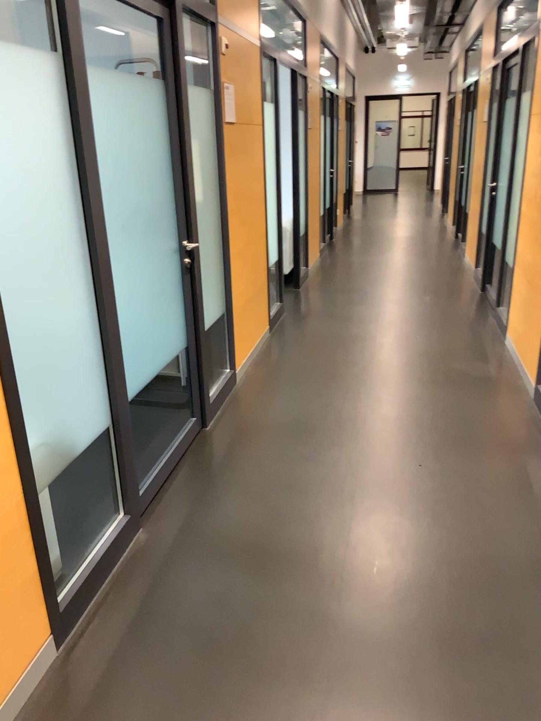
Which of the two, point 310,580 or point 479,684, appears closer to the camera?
point 479,684

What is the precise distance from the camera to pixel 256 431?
3227mm

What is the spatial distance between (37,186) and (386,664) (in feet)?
5.66

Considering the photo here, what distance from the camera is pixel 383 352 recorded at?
433 centimetres

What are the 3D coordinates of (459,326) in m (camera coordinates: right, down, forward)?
(1.52, -0.21, 4.79)

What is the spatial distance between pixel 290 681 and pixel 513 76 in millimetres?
4314

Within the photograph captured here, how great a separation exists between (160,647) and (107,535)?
0.53 m

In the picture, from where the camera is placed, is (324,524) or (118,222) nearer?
(118,222)

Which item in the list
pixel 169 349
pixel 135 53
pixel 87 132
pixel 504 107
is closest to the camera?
pixel 87 132

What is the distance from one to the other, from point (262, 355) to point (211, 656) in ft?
8.79

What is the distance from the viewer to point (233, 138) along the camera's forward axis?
3730 mm

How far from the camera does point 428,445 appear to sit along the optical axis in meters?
3.02

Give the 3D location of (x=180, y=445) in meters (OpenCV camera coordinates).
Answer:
(-0.45, 0.47, 3.04)

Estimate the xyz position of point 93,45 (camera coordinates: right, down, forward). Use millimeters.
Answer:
(-1070, -1866, 3627)

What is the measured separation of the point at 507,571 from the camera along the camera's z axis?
214cm

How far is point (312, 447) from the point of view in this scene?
3.04m

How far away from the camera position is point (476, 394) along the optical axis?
360cm

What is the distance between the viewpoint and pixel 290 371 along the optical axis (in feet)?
13.2

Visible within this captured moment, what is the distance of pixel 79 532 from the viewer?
7.41 ft

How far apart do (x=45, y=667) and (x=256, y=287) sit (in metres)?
2.85

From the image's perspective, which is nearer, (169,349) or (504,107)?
(169,349)

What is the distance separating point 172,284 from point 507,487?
1.77 meters

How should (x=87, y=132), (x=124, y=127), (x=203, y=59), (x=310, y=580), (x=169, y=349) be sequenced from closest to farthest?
(x=87, y=132), (x=310, y=580), (x=124, y=127), (x=169, y=349), (x=203, y=59)
